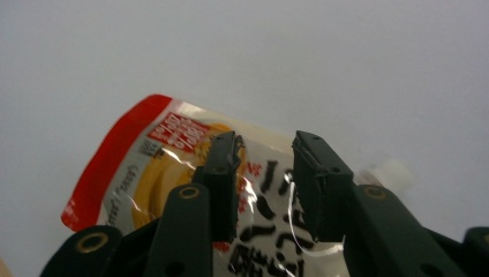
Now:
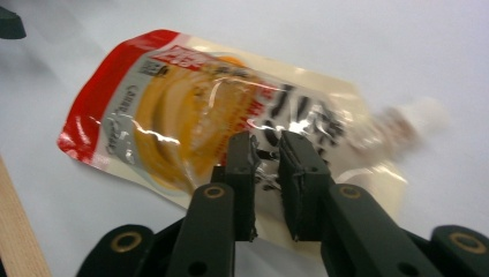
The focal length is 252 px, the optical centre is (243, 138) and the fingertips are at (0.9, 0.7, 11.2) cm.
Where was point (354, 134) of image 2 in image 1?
[145, 58]
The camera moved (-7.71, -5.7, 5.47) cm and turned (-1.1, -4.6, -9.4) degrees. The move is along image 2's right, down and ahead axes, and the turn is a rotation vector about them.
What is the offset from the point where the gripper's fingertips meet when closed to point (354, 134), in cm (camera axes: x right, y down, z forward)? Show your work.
Match in image 1: (145, 58)
Lens distortion: small
Without the rotation = (145, 58) rotated by (1.1, 4.6, 9.4) degrees = (181, 42)
Shift in x = 181 − 354 = -173 px
Pixels from centre = 181 − 243 = -62 px
Depth = (focal length × move right − pixels from centre × move ahead) / shift = (252 × (-7.71) − (-62) × 5.47) / (-173) = (-1942.92 − (-339.14)) / (-173) = -1603.78 / (-173) = 9.3 cm
Right of the camera = (x − centre x) × depth / focal length = (354 − 243) × 9.3 / 252 = 4.1 cm
Down from the camera = (y − centre y) × depth / focal length = (134 − 138) × 9.3 / 252 = -0.1 cm
From the fingertips = (right, down, depth) − fingertips = (4.1, -0.1, 9.3) − (0.9, 0.7, 11.2) = (3.2, -0.8, -1.9) cm
Between the fingers? maybe
